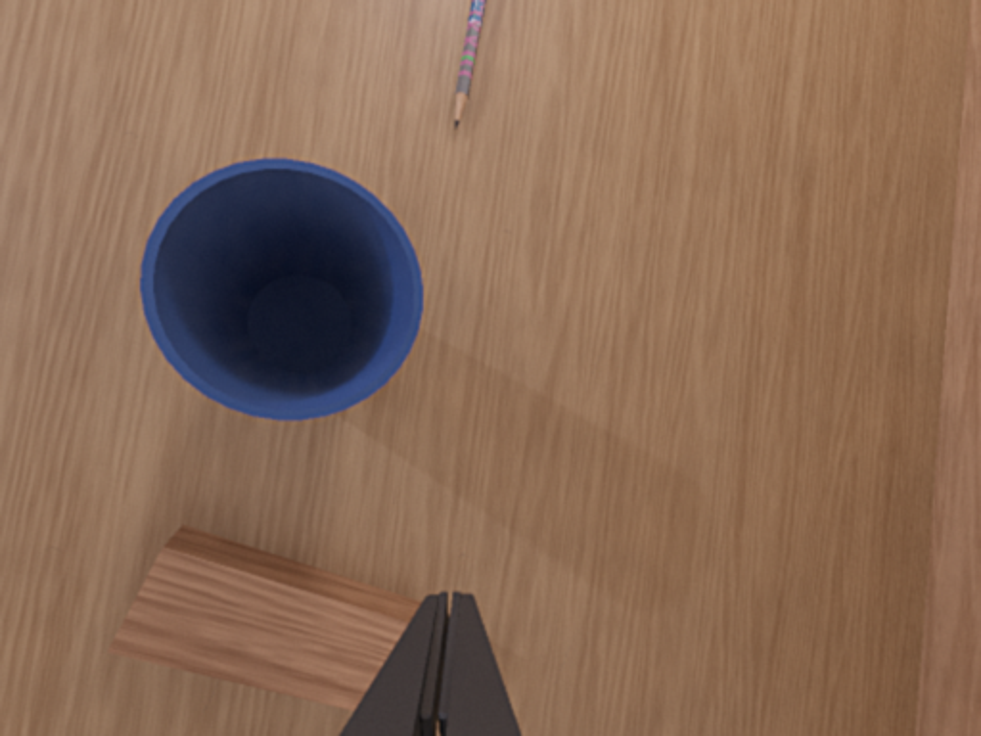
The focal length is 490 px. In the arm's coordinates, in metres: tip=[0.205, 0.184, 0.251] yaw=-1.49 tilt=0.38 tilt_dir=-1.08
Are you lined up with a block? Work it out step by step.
Block: at (261, 620)
Going straight down, the gripper lands at: (368, 469)
Error right in the image: about -0.048 m
Error up in the image: about -0.053 m
Image right, in the arm's axes = (cos(yaw), sin(yaw)) = (cos(-1.49), sin(-1.49)) = (0.081, -0.997)
Image up, in the arm's axes = (-sin(yaw), cos(yaw)) = (0.997, 0.081)
Move = error right * image right + error up * image up = -0.048 * (0.081, -0.997) + (-0.053) * (0.997, 0.081) = (-0.057, 0.044) m
New position = tip + move = (0.205, 0.184) + (-0.057, 0.044) = (0.148, 0.228) m
Distance to move = sqrt((-0.057)^2 + 0.044^2) = 0.072 m
Lined up (within 0.02 m)? 0.072 >= 0.02, so no
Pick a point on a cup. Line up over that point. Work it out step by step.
Cup: at (282, 288)
Going straight down, the gripper lands at: (368, 469)
Error right in the image: about -0.039 m
Error up in the image: about 0.092 m
Image right, in the arm's axes = (cos(yaw), sin(yaw)) = (cos(-1.49), sin(-1.49)) = (0.081, -0.997)
Image up, in the arm's axes = (-sin(yaw), cos(yaw)) = (0.997, 0.081)
Move = error right * image right + error up * image up = -0.039 * (0.081, -0.997) + 0.092 * (0.997, 0.081) = (0.089, 0.046) m
New position = tip + move = (0.205, 0.184) + (0.089, 0.046) = (0.294, 0.230) m
Distance to move = sqrt(0.089^2 + 0.046^2) = 0.100 m
Lined up to begin with (within 0.02 m)? 0.100 >= 0.02, so no
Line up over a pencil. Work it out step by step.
Pencil: at (468, 56)
Going straight down, the gripper lands at: (368, 469)
Error right in the image: about 0.059 m
Error up in the image: about 0.222 m
Image right, in the arm's axes = (cos(yaw), sin(yaw)) = (cos(-1.49), sin(-1.49)) = (0.081, -0.997)
Image up, in the arm's axes = (-sin(yaw), cos(yaw)) = (0.997, 0.081)
Move = error right * image right + error up * image up = 0.059 * (0.081, -0.997) + 0.222 * (0.997, 0.081) = (0.226, -0.041) m
New position = tip + move = (0.205, 0.184) + (0.226, -0.041) = (0.431, 0.143) m
Distance to move = sqrt(0.226^2 + (-0.041)^2) = 0.230 m
Lined up to begin with (within 0.02 m)? 0.230 >= 0.02, so no
